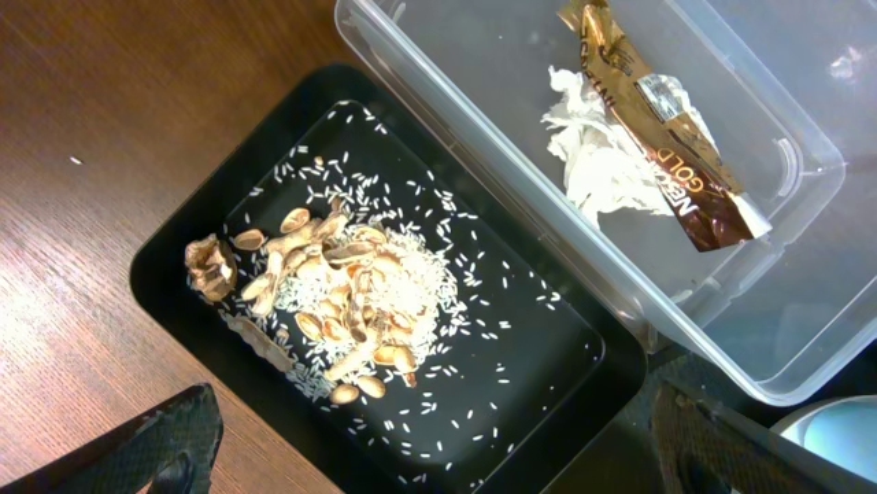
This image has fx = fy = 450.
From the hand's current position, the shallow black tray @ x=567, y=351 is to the right.
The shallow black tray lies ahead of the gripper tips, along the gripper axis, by 170 mm.
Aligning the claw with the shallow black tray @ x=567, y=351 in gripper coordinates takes 87 mm to the right and 124 mm down.
